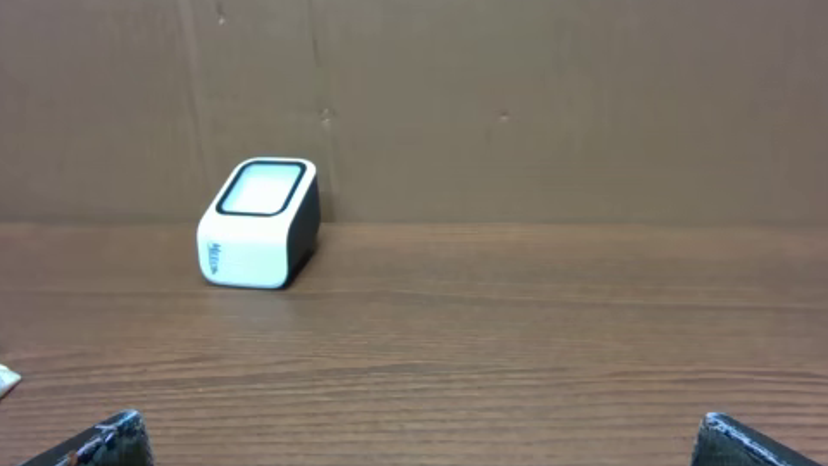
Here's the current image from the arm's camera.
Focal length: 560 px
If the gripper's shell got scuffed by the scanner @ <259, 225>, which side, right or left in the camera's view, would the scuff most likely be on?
Left

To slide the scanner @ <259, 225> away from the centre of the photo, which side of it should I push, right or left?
Right

